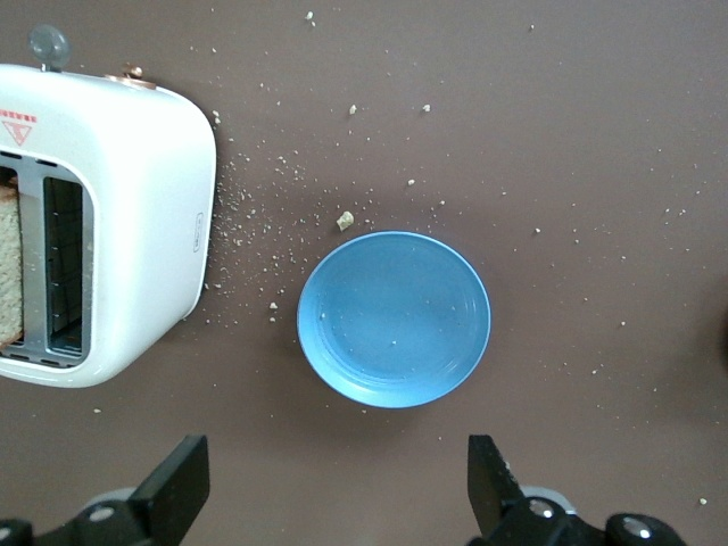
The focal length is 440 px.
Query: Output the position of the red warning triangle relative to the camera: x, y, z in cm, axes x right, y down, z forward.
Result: (-21.1, -8.9, 26.4)
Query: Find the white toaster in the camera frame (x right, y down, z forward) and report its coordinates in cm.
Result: (-16.1, -7.5, 27.1)
